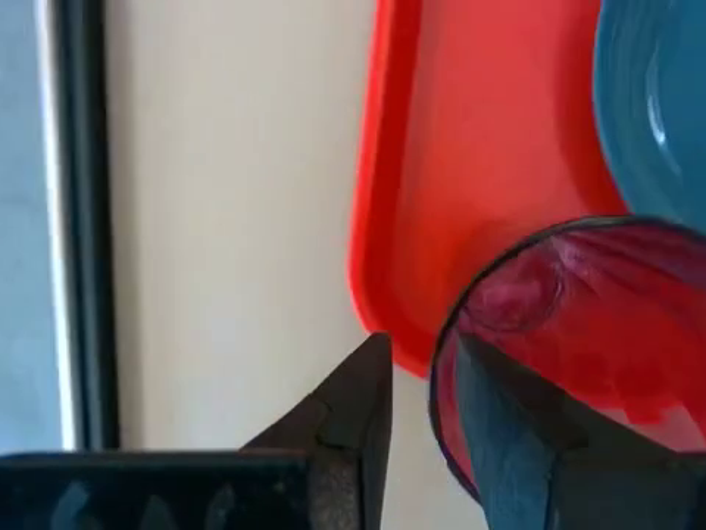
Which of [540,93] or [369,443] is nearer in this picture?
[369,443]

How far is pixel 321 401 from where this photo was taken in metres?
0.071

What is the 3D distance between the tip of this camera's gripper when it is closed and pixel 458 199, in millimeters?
200

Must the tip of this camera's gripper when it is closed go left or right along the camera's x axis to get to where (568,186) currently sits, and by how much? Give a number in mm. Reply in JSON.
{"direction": "right", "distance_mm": 113}

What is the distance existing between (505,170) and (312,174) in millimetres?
121

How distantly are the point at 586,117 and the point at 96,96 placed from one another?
315 mm

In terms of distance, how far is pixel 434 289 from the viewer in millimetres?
297

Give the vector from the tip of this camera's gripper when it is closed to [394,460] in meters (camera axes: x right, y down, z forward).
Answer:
(0.012, 0.111, 0.209)

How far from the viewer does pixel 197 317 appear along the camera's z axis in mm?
331

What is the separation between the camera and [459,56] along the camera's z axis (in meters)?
0.288

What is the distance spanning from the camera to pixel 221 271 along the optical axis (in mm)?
325

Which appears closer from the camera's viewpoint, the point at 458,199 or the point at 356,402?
the point at 356,402

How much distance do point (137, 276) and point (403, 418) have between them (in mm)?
205

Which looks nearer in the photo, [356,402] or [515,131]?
[356,402]

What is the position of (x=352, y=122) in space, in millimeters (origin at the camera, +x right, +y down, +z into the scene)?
(0, -90, 303)

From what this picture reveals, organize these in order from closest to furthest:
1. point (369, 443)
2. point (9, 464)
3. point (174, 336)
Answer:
point (9, 464), point (369, 443), point (174, 336)

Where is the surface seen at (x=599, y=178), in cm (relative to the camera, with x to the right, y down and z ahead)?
(14.5, -5.1, 27.1)

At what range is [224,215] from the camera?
1.055ft

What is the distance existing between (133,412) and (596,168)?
0.347 meters

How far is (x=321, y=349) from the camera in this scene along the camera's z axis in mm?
318

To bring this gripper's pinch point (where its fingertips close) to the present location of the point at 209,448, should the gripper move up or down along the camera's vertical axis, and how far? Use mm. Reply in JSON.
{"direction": "down", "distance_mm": 108}

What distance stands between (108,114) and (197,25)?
8.5 centimetres

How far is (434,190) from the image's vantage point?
0.295 metres

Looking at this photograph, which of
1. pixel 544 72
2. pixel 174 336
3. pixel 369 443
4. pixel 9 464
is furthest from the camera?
pixel 174 336

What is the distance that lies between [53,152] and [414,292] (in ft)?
0.862

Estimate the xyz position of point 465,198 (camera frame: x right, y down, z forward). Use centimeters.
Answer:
(7.0, -4.1, 29.2)

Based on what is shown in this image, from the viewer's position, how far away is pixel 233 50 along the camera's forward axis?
311 mm
